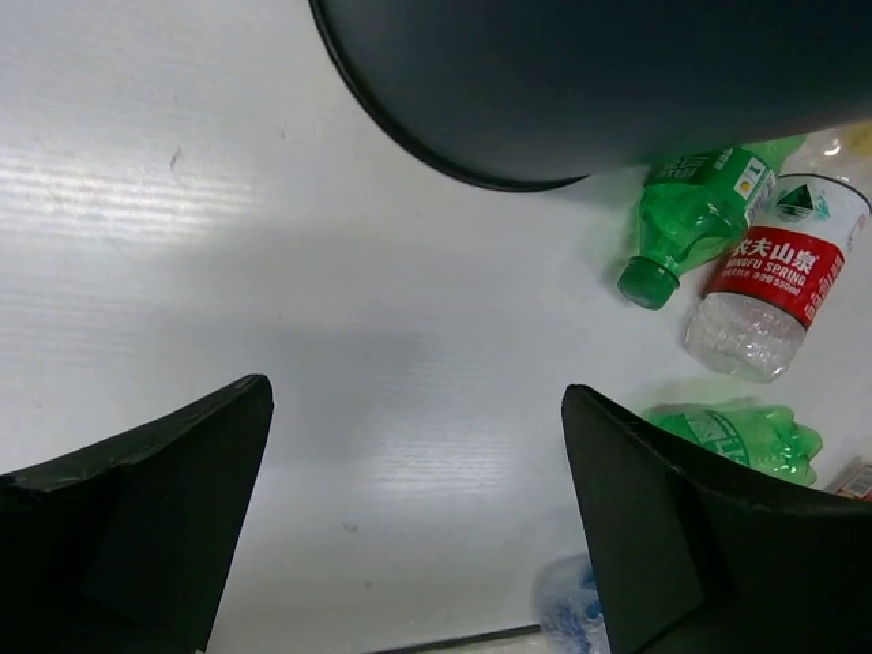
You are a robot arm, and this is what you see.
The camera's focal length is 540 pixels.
Pushing the dropped bottle seen at 750,326 from its left side in the image, would it travel toward the edge or the middle of the photo?
the edge
To slide the green bottle seen at 701,200 to the nearest side edge of the photo, which way should it move, left or right?
right
The green bottle seen at 701,200 gets reached by a sideways scan starting at the image centre if the scan goes which way, right or left?
right
Gust hitting the dropped bottle seen at 750,326 on its centre-facing side: would it move left or right in the photo?
right
